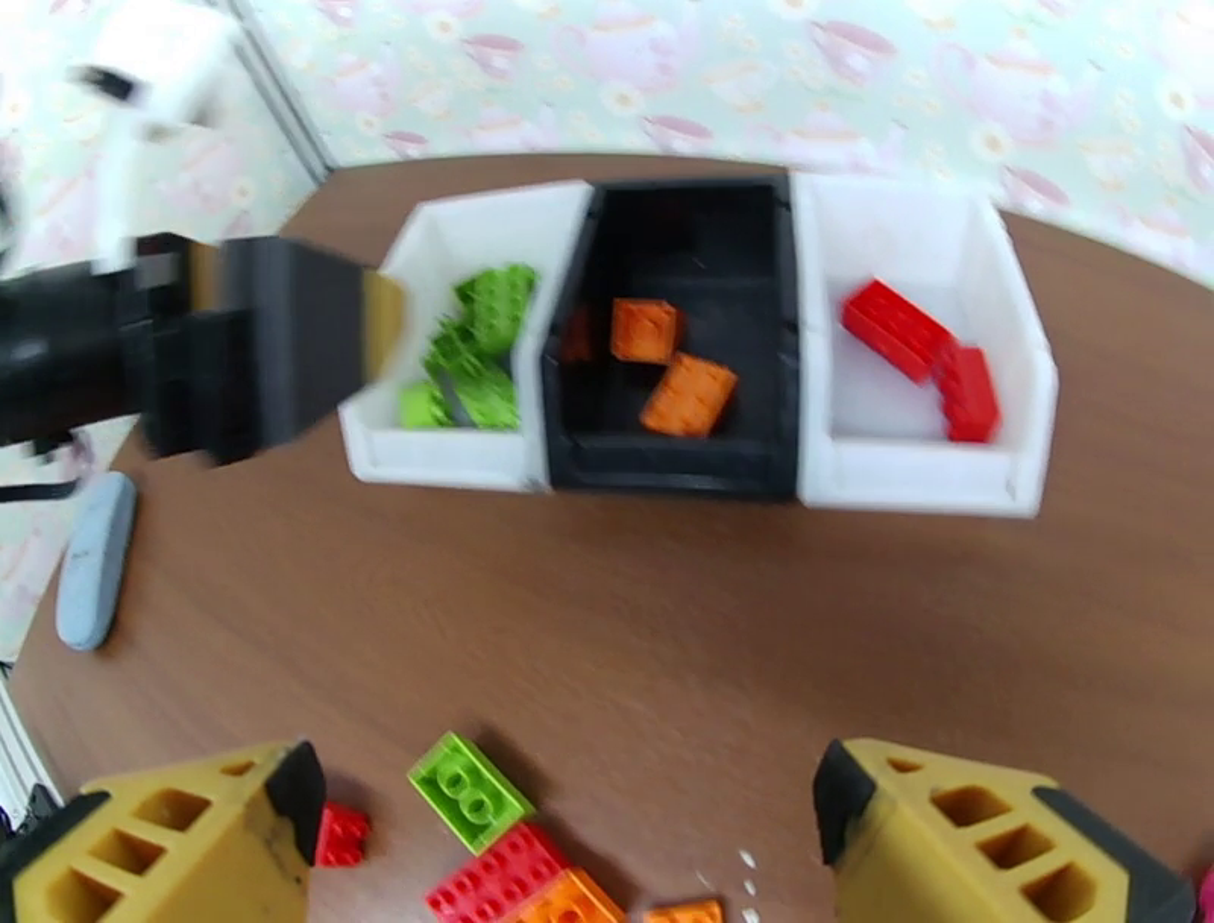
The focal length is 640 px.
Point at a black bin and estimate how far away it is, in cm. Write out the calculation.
Location: (668, 463)
Endpoints: (548, 339), (797, 339)
Apparent span = 797 − 548 = 249 px
True span ≈ 11.2 cm
Distance from the camera = focal length × true span ÷ apparent span = 640 × 11.2 ÷ 249 = 28.8 cm
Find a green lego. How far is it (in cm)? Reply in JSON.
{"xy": [468, 790], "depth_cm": 25.0}
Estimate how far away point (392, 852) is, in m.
0.259
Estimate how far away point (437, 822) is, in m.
0.263
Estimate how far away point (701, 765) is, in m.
0.251
